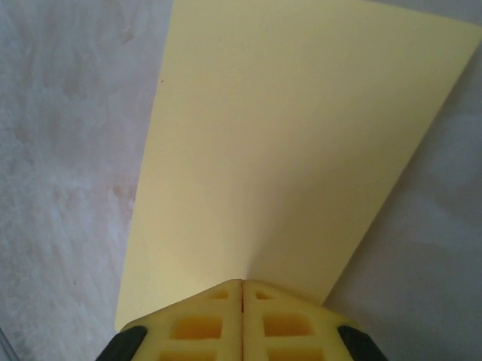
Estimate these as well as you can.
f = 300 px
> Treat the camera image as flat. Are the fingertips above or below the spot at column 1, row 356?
above
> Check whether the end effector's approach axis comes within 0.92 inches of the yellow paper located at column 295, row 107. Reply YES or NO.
NO
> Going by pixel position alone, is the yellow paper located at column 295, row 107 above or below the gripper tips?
above
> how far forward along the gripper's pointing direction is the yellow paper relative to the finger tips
0.6 inches
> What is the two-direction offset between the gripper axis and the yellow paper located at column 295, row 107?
right: 0.6 inches, then up: 2.2 inches
